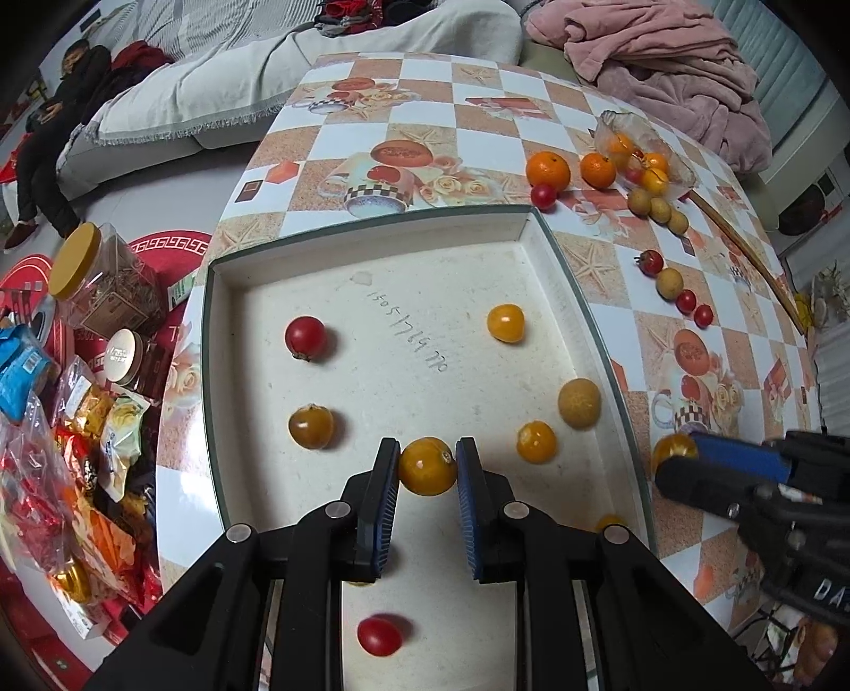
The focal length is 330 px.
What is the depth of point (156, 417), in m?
0.28
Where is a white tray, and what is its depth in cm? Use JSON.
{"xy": [441, 267], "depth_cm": 20.3}
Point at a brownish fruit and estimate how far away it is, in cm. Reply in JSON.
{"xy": [579, 399], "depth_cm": 16.3}
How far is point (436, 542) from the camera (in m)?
0.15
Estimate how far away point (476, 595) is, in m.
0.14
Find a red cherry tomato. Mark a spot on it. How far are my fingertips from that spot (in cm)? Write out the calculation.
Where the fingertips would meet: at (427, 448), depth ≈ 13.1 cm
Red cherry tomato: at (305, 337), depth ≈ 15.9 cm
Forward = object depth − fingertip depth = 15.9 − 13.1 = 2.8 cm
Right of the fingertips ≈ -6.2 cm
Down from the fingertips ≈ -4.8 cm
Straight-line distance = √(forward² + right² + down²) = √(2.8² + (-6.2)² + (-4.8)²) = 8.3 cm
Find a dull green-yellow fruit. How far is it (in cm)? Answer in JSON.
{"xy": [659, 209], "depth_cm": 23.7}
